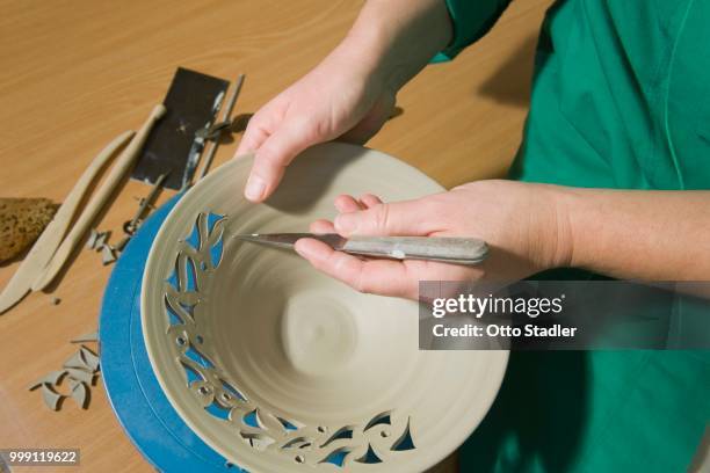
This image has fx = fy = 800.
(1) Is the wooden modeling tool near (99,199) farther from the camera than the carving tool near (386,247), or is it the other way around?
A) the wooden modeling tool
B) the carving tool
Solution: A
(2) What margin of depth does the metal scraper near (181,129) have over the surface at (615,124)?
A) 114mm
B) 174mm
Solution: A
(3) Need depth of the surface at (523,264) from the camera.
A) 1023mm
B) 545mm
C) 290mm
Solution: B
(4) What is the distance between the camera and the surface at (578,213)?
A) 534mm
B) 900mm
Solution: A
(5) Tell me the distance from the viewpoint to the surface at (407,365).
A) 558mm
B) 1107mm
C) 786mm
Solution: A
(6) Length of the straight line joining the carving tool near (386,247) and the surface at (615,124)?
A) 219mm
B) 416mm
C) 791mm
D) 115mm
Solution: A
